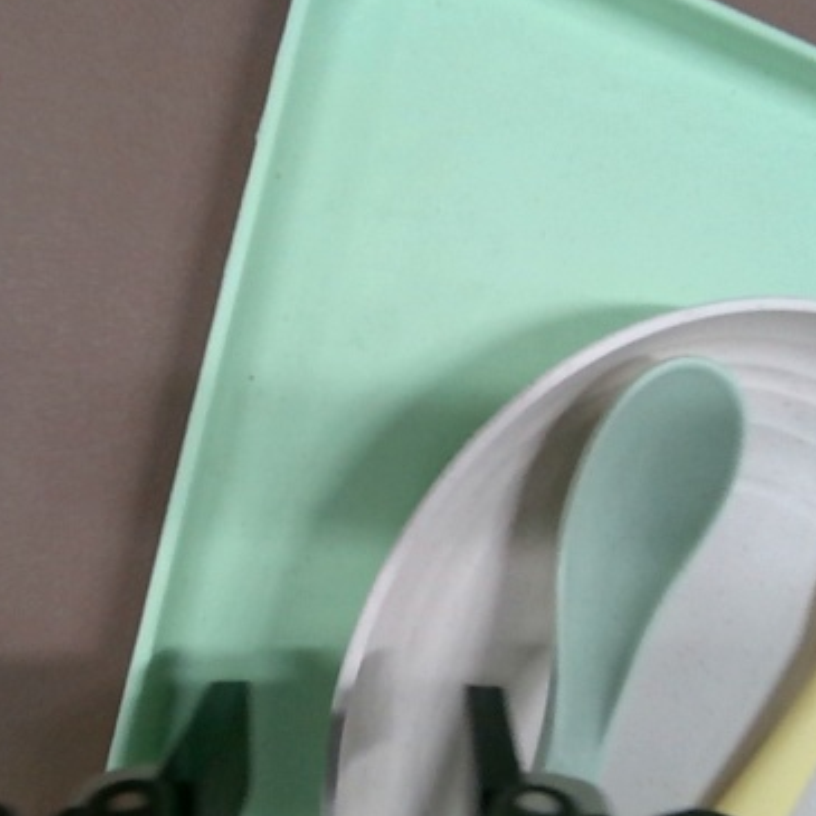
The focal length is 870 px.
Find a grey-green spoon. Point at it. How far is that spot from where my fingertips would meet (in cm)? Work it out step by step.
Where the fingertips would meet: at (355, 766), depth ~ 16.4 cm
Grey-green spoon: at (658, 463), depth ~ 18.4 cm
Ahead = object depth - fingertip depth = 18.4 - 16.4 = 2.0 cm
Right of the fingertips ~ 6.3 cm
Down from the fingertips ~ -5.7 cm
Straight-line distance = sqrt(ahead**2 + right**2 + down**2) = sqrt(2.0**2 + 6.3**2 + (-5.7)**2) = 8.7 cm
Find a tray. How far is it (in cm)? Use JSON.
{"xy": [528, 148], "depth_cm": 19.0}
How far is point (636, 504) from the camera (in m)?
0.183
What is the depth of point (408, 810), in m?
0.179
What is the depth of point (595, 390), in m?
0.180
